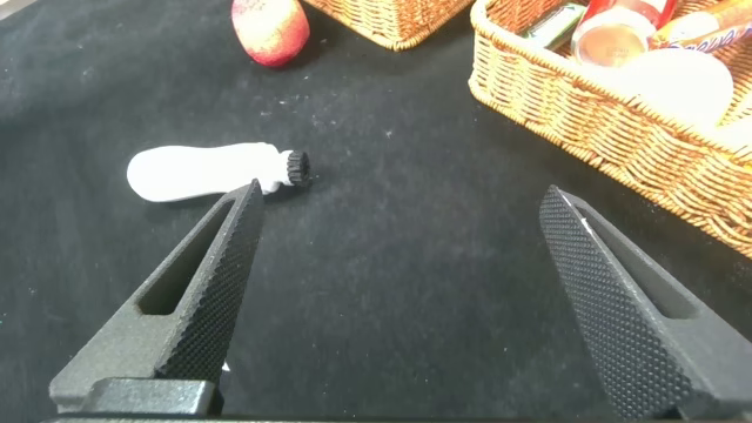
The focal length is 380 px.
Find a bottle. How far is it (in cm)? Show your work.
Position in the image: (207, 173)
Opposite edges: (127, 175), (309, 168)
Size in the image = √((309 − 127)² + (175 − 168)²) = 182 px
Actual size ≈ 15.1 cm
Depth = focal length × actual size / size in the image = 380 × 15.1 / 182 = 31.5 cm
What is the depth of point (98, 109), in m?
0.42
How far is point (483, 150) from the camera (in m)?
0.29
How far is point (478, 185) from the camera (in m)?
0.28
